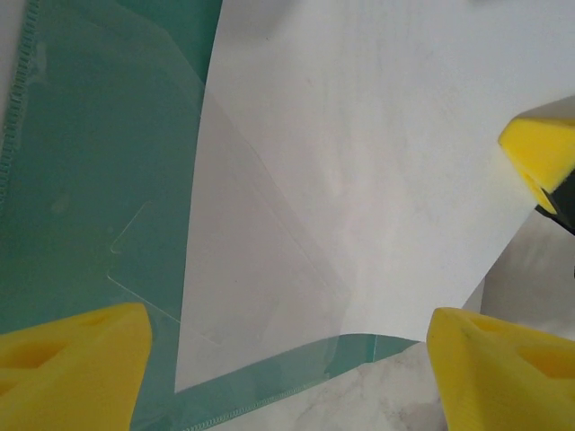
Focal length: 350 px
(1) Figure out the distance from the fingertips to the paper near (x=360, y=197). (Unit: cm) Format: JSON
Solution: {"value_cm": 13.9}
